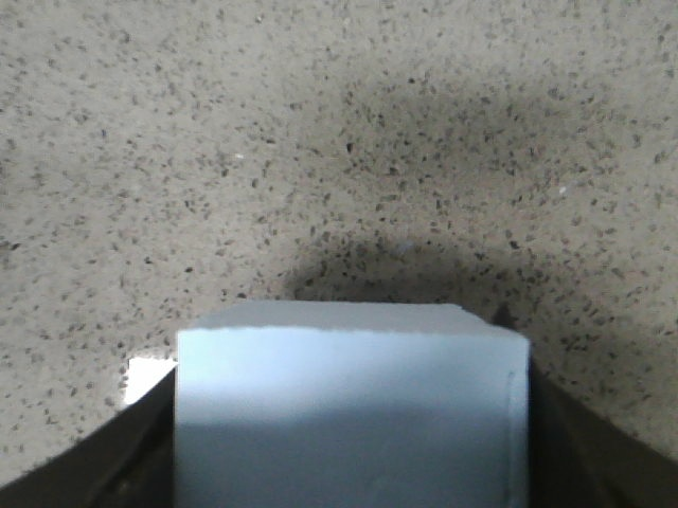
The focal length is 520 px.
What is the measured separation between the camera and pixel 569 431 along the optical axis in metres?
0.08

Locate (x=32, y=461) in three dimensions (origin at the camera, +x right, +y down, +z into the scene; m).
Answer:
(-0.097, 0.070, 0.168)

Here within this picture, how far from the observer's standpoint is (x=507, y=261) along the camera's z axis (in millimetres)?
164

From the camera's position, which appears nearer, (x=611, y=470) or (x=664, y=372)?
(x=611, y=470)

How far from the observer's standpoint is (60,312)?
17.1cm

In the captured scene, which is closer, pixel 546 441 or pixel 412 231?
pixel 546 441

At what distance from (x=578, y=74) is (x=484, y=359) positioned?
12.3 centimetres

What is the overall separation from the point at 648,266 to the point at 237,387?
0.14 meters

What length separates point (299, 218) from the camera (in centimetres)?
16.9

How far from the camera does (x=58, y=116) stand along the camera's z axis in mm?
176

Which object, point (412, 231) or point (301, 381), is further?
point (412, 231)

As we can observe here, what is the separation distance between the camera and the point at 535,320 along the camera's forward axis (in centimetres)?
16.2

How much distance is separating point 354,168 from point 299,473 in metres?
0.11

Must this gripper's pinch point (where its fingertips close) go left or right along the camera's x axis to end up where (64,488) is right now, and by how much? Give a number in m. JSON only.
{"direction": "left", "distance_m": 0.037}

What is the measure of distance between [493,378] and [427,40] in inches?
4.88

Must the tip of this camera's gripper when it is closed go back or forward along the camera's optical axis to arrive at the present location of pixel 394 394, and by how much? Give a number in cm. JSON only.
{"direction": "back", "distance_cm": 3.3}

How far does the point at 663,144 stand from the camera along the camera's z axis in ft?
0.54

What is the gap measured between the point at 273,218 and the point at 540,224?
0.09 m

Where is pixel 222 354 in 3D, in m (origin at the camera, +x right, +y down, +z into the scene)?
(-0.018, 0.018, 0.084)

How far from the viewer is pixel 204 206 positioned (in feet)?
0.56

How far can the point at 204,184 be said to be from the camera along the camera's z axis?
0.563ft

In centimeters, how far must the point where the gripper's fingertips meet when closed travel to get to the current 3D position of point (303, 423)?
3.4

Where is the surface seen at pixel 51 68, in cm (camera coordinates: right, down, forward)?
(-9.6, -5.9, 17.8)

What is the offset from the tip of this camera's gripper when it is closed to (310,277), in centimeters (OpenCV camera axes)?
(-1.1, -2.0, 5.0)

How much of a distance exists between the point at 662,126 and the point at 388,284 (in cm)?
9.9
